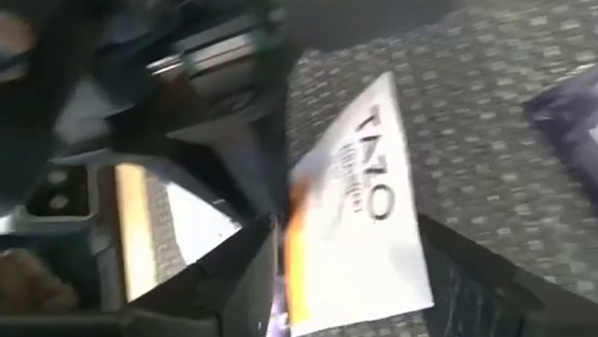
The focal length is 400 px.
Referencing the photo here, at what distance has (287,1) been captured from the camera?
0.077m

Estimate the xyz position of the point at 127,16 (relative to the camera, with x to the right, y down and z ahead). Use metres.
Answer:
(-0.041, -0.037, 0.096)

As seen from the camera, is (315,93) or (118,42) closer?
(118,42)

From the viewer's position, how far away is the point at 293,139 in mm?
167

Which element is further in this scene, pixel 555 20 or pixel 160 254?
pixel 160 254

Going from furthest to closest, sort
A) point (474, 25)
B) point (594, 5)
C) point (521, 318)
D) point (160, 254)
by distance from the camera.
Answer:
point (160, 254), point (474, 25), point (594, 5), point (521, 318)

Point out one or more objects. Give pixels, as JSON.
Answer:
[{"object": "white-and-orange sachet", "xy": [359, 225]}]

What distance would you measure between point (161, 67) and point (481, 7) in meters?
0.098

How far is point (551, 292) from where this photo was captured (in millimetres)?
64

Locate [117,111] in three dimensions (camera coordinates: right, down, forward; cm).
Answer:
(-5.7, -1.8, 12.5)

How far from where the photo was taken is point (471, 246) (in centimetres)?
8.2

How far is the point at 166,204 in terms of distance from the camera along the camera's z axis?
22.8 centimetres

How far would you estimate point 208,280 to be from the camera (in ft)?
0.224

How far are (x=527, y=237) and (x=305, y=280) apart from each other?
7.5 centimetres

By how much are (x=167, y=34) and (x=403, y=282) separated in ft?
0.321

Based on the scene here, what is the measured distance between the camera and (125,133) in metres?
0.131

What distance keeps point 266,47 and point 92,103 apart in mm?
54

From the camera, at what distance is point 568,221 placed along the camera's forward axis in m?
0.097
